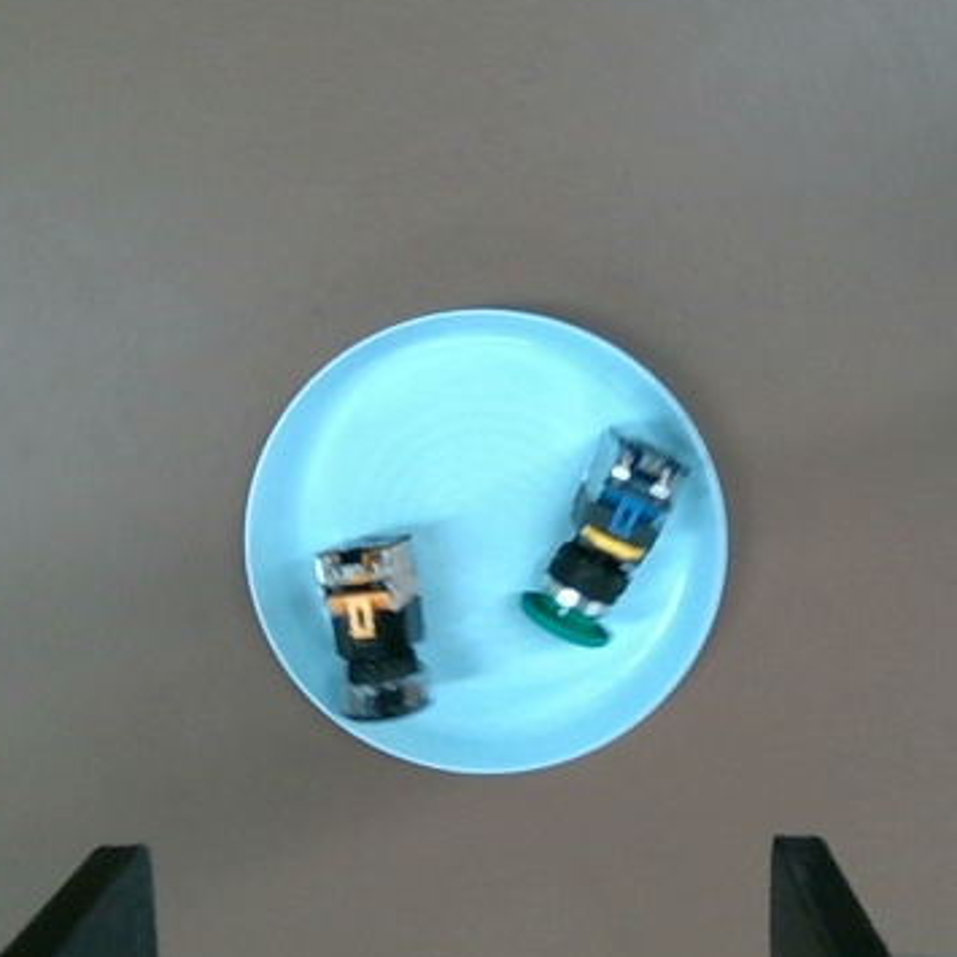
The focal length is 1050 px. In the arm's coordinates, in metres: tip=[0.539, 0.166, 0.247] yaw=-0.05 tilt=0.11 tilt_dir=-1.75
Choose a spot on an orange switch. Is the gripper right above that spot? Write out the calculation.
Orange switch: pixel (367, 626)
Spot straight below the gripper: (517, 497)
Gap right in the image: about -0.054 m
Gap up in the image: about -0.039 m
Image right, in the arm's axes = (cos(yaw), sin(yaw)) = (cos(-0.05), sin(-0.05)) = (0.999, -0.050)
Image up, in the arm's axes = (-sin(yaw), cos(yaw)) = (0.050, 0.999)
Move = gap right * image right + gap up * image up = -0.054 * (0.999, -0.050) + (-0.039) * (0.050, 0.999) = (-0.056, -0.036) m
New position = tip + move = (0.539, 0.166) + (-0.056, -0.036) = (0.483, 0.130) m
Length of the move = sqrt((-0.056)^2 + (-0.036)^2) = 0.067 m
Lined up (within 0.02 m)? 0.067 >= 0.02, so no
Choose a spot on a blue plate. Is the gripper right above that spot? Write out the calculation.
Blue plate: pixel (473, 443)
Spot straight below the gripper: (517, 497)
Gap right in the image: about -0.017 m
Gap up in the image: about 0.022 m
Image right, in the arm's axes = (cos(yaw), sin(yaw)) = (cos(-0.05), sin(-0.05)) = (0.999, -0.050)
Image up, in the arm's axes = (-sin(yaw), cos(yaw)) = (0.050, 0.999)
Move = gap right * image right + gap up * image up = -0.017 * (0.999, -0.050) + 0.022 * (0.050, 0.999) = (-0.016, 0.023) m
New position = tip + move = (0.539, 0.166) + (-0.016, 0.023) = (0.523, 0.189) m
Length of the move = sqrt((-0.016)^2 + 0.023^2) = 0.028 m
Lined up (within 0.02 m)? 0.028 >= 0.02, so no
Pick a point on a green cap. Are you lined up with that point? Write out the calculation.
Green cap: pixel (610, 540)
Spot straight below the gripper: (517, 497)
Gap right in the image: about 0.034 m
Gap up in the image: about -0.007 m
Image right, in the arm's axes = (cos(yaw), sin(yaw)) = (cos(-0.05), sin(-0.05)) = (0.999, -0.050)
Image up, in the arm's axes = (-sin(yaw), cos(yaw)) = (0.050, 0.999)
Move = gap right * image right + gap up * image up = 0.034 * (0.999, -0.050) + (-0.007) * (0.050, 0.999) = (0.034, -0.009) m
New position = tip + move = (0.539, 0.166) + (0.034, -0.009) = (0.573, 0.157) m
Length of the move = sqrt(0.034^2 + (-0.009)^2) = 0.035 m
Lined up (within 0.02 m)? 0.035 >= 0.02, so no
